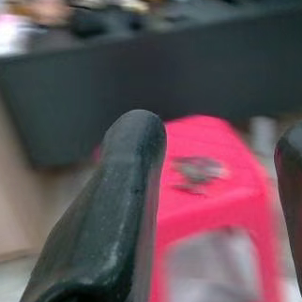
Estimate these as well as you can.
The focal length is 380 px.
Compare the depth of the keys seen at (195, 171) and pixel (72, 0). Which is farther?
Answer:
Pixel (72, 0).
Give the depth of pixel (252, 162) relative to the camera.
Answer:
About 68.9 centimeters.
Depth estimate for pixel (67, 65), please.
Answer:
About 95.3 centimeters.
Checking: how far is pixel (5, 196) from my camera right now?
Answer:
About 96.2 centimeters.
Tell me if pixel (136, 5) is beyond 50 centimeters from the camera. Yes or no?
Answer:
Yes.
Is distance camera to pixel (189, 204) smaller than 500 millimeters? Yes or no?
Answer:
No.
